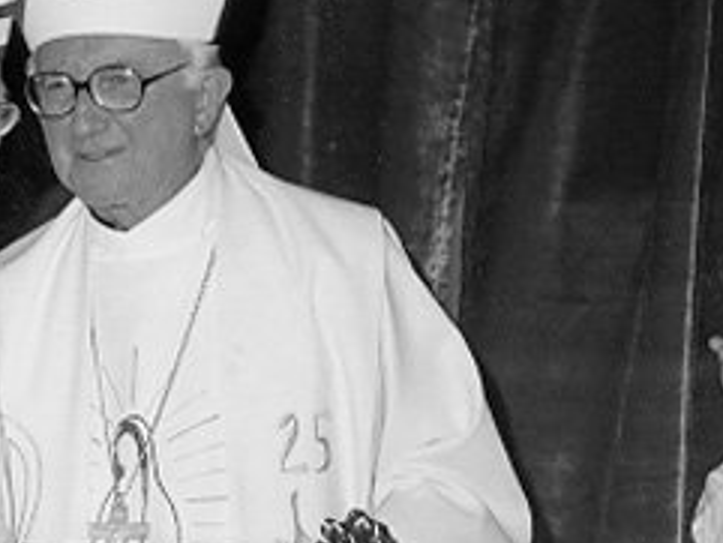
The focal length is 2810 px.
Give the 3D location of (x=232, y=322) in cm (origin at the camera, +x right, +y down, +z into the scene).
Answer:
(-18, 7, 396)

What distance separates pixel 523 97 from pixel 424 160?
22 centimetres

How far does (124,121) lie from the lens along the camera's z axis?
3849 mm

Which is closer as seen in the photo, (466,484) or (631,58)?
(466,484)

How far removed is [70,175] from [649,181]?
1.44 meters

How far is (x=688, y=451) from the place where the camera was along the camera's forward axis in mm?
4898

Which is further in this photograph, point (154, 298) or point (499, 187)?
point (499, 187)

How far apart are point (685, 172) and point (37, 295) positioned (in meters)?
1.42

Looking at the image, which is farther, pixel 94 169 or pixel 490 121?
pixel 490 121

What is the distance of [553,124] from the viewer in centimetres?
501

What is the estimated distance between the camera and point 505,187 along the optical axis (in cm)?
504

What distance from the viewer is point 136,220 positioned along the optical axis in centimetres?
398

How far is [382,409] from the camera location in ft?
12.9

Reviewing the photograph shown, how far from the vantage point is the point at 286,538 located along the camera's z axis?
382 centimetres

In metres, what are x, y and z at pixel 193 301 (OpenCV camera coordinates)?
(-0.24, 0.04, 3.96)

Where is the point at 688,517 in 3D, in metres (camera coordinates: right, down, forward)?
(0.57, 0.43, 4.89)

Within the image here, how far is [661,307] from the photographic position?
4902 mm

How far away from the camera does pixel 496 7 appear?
5.03 meters

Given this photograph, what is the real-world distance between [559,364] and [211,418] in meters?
1.26

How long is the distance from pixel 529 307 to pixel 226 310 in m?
1.17

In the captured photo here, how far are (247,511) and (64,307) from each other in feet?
1.28
